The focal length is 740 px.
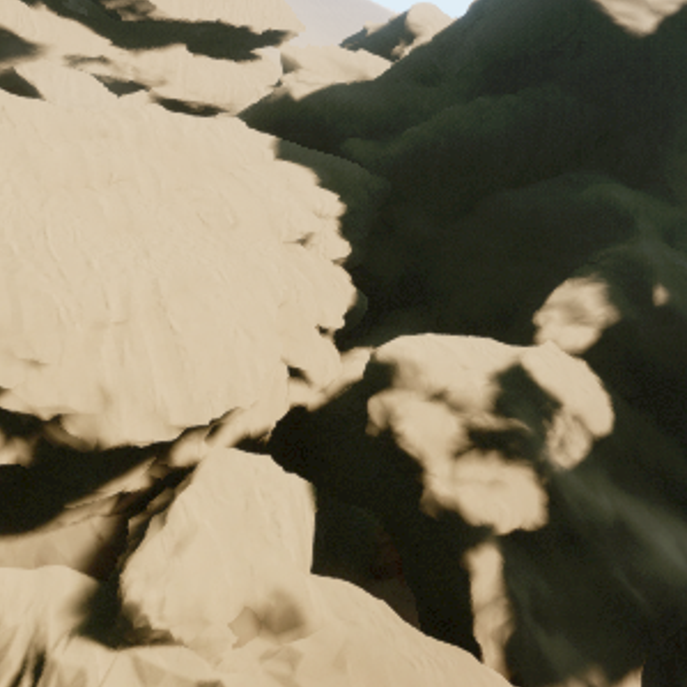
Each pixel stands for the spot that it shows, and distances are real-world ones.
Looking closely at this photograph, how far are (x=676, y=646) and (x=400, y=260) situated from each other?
2152cm

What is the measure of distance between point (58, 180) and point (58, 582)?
17.7 metres

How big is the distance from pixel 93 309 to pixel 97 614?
9.77 metres

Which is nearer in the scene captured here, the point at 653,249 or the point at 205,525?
the point at 205,525

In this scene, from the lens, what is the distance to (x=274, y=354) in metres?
28.9

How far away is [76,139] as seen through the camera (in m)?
36.9

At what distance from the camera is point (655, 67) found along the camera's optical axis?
3882 centimetres

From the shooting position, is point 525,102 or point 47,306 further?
point 525,102

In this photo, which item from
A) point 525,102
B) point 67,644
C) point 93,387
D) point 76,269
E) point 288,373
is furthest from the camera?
point 525,102

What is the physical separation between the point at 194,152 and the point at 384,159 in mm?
12185

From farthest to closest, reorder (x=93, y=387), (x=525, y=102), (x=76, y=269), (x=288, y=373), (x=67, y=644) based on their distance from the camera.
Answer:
1. (x=525, y=102)
2. (x=288, y=373)
3. (x=76, y=269)
4. (x=93, y=387)
5. (x=67, y=644)

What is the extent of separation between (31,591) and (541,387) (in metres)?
17.6

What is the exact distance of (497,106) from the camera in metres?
41.9

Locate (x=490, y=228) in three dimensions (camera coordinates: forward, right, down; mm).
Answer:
(39141, 8079, -6349)

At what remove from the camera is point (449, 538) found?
26362 mm

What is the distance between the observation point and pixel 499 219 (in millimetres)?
39269

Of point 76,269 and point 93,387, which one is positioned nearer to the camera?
point 93,387

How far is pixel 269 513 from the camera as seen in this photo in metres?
25.9

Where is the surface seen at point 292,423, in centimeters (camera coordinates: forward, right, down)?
(3425, -209, 323)

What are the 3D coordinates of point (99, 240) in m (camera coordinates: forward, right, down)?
(31.02, -9.96, -4.48)

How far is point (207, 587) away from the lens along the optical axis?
78.8ft

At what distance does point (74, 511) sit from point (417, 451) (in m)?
11.5

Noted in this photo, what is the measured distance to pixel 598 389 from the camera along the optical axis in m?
28.6
